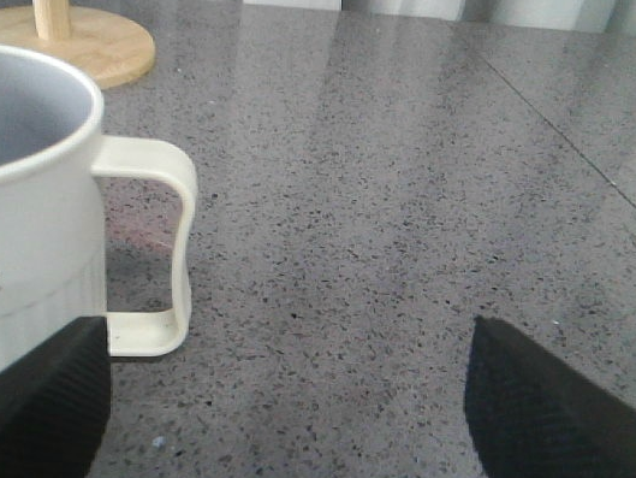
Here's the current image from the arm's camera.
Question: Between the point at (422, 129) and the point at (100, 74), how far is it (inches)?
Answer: 8.1in

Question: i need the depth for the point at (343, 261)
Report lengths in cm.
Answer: 26.8cm

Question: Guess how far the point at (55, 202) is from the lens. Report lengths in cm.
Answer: 14.0cm

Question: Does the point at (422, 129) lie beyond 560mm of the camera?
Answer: no

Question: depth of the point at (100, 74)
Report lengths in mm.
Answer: 360mm

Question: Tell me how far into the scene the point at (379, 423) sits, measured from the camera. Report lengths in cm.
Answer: 20.4cm

